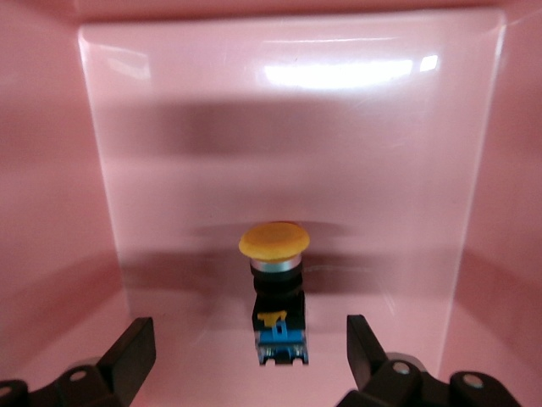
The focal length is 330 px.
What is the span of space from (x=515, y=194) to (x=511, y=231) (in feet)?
0.06

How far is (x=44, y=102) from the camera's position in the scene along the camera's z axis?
166 mm

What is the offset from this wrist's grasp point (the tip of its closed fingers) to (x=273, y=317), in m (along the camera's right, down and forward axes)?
(0.011, 0.003, 0.019)

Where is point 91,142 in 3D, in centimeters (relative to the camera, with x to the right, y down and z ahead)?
(-10.7, -3.7, 19.2)

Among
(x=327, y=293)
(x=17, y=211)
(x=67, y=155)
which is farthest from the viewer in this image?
(x=327, y=293)

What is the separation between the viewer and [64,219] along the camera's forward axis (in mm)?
180

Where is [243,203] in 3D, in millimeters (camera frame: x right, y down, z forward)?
(-18, -1, 200)

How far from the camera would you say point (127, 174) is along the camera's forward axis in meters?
0.20

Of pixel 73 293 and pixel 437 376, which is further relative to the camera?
pixel 437 376

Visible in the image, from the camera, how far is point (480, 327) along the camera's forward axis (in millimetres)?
172

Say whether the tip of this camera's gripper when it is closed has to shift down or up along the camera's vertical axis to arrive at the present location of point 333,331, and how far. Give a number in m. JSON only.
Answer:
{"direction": "down", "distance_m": 0.027}

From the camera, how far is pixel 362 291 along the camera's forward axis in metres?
0.21

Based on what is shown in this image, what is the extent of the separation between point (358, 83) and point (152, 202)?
139mm

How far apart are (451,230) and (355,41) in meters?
0.12

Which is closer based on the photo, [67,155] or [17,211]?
[17,211]

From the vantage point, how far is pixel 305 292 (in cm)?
21.7

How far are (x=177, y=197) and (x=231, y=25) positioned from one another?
0.10m

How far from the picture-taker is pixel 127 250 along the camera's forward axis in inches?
8.49

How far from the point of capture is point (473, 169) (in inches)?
7.01

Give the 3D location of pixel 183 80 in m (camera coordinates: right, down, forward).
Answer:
(-0.049, -0.068, 0.178)

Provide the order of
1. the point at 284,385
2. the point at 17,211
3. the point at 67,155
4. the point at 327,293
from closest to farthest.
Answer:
the point at 17,211 → the point at 67,155 → the point at 327,293 → the point at 284,385

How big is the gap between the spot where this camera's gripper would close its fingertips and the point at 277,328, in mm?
27

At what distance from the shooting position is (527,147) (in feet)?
0.47

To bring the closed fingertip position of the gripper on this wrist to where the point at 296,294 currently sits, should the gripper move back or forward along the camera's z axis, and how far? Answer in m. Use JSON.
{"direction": "forward", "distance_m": 0.027}

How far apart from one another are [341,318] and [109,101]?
19.7cm

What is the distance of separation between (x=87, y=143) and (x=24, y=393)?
13.3cm

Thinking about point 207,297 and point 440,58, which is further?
point 207,297
